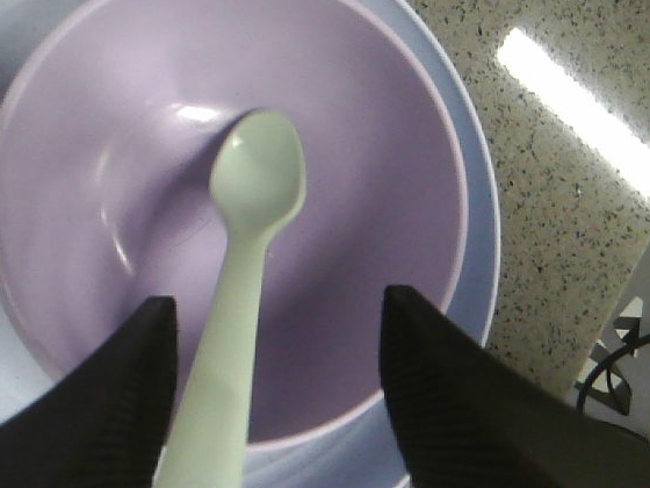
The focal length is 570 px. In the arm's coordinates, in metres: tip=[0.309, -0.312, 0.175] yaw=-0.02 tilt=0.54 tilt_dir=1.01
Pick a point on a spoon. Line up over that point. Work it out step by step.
Spoon: pixel (258, 177)
Going straight down, the gripper lands at: (239, 306)
Offset right in the picture ~ 0.019 m
Offset up in the picture ~ 0.039 m
Picture right, in the arm's axes = (cos(yaw), sin(yaw)) = (cos(-0.02), sin(-0.02)) = (1.000, -0.020)
Picture up, in the arm's axes = (-sin(yaw), cos(yaw)) = (0.020, 1.000)
Move = offset right * picture right + offset up * picture up = 0.019 * (1.000, -0.020) + 0.039 * (0.020, 1.000) = (0.020, 0.039) m
Goal = tip + move = (0.309, -0.312) + (0.020, 0.039) = (0.329, -0.273) m
Distance to move = sqrt(0.020**2 + 0.039**2) = 0.044 m
Already lined up (within 0.02 m)? 0.044 >= 0.02, so no
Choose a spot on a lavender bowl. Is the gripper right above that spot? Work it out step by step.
Lavender bowl: pixel (118, 113)
Going straight down, the gripper lands at: (239, 306)
Offset right in the picture ~ -0.029 m
Offset up in the picture ~ 0.058 m
Picture right, in the arm's axes = (cos(yaw), sin(yaw)) = (cos(-0.02), sin(-0.02)) = (1.000, -0.020)
Picture up, in the arm's axes = (-sin(yaw), cos(yaw)) = (0.020, 1.000)
Move = offset right * picture right + offset up * picture up = -0.029 * (1.000, -0.020) + 0.058 * (0.020, 1.000) = (-0.028, 0.059) m
Goal = tip + move = (0.309, -0.312) + (-0.028, 0.059) = (0.281, -0.253) m
Distance to move = sqrt((-0.028)**2 + 0.059**2) = 0.065 m
Lined up (within 0.02 m)? 0.065 >= 0.02, so no
